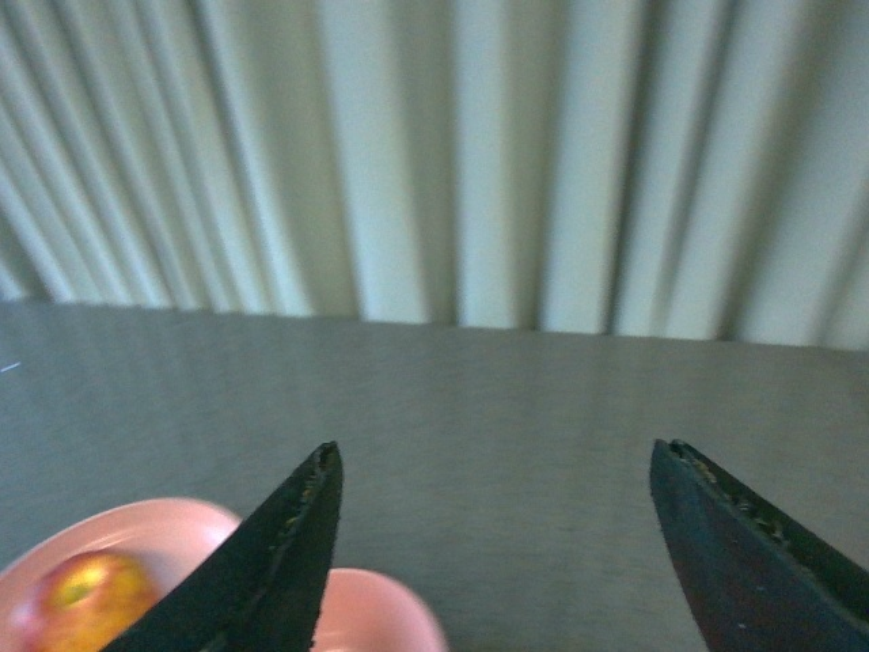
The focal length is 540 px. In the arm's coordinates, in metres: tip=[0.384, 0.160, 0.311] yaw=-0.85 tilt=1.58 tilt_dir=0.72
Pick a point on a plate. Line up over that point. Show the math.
Plate: pixel (170, 533)
Going straight down, the gripper lands: below the picture
Offset right in the picture ≈ -0.230 m
Offset up in the picture ≈ 0.201 m
Picture right, in the arm's axes = (cos(yaw), sin(yaw)) = (cos(-0.85), sin(-0.85)) = (0.660, -0.751)
Picture up, in the arm's axes = (-sin(yaw), cos(yaw)) = (0.751, 0.660)
Move = offset right · picture right + offset up · picture up = -0.230 · (0.660, -0.751) + 0.201 · (0.751, 0.660) = (-0.001, 0.305) m
Target = tip + move = (0.384, 0.160) + (-0.001, 0.305) = (0.383, 0.465) m
Distance to move = √((-0.001)² + 0.305²) = 0.305 m
Already lined up (within 0.02 m)? 0.305 ≥ 0.02, so no
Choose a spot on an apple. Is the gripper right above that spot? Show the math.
Apple: pixel (98, 591)
Going straight down, the gripper lands: below the picture
Offset right in the picture ≈ -0.222 m
Offset up in the picture ≈ 0.119 m
Picture right, in the arm's axes = (cos(yaw), sin(yaw)) = (cos(-0.85), sin(-0.85)) = (0.660, -0.751)
Picture up, in the arm's axes = (-sin(yaw), cos(yaw)) = (0.751, 0.660)
Move = offset right · picture right + offset up · picture up = -0.222 · (0.660, -0.751) + 0.119 · (0.751, 0.660) = (-0.057, 0.245) m
Target = tip + move = (0.384, 0.160) + (-0.057, 0.245) = (0.327, 0.405) m
Distance to move = √((-0.057)² + 0.245²) = 0.252 m
Lined up (within 0.02 m)? 0.252 ≥ 0.02, so no
